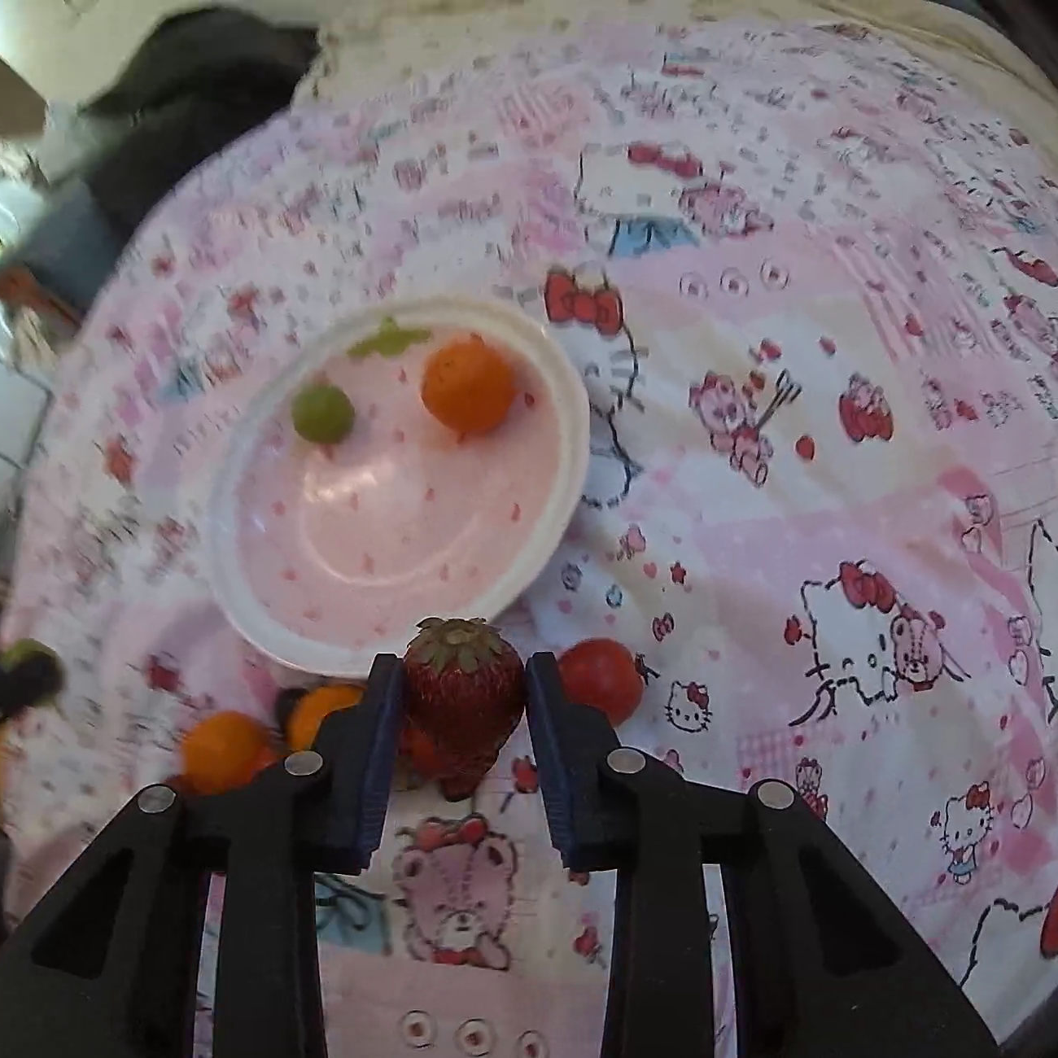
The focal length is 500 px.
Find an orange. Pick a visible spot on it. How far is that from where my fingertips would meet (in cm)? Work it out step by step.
Where the fingertips would meet: pixel (468, 679), depth ~ 12.9 cm
Orange: pixel (469, 387), depth ~ 20.8 cm
Ahead = object depth - fingertip depth = 20.8 - 12.9 = 7.9 cm
Right of the fingertips ~ 0.1 cm
Down from the fingertips ~ -10.2 cm
Straight-line distance = sqrt(ahead**2 + right**2 + down**2) = sqrt(7.9**2 + 0.1**2 + (-10.2)**2) = 12.9 cm
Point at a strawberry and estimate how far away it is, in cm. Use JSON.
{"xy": [465, 699], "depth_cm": 11.6}
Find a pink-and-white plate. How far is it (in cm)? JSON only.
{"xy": [392, 526], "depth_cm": 23.2}
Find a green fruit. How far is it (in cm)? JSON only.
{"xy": [320, 409], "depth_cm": 24.7}
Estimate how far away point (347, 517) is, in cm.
24.3
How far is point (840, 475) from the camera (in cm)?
15.4
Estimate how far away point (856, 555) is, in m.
0.140
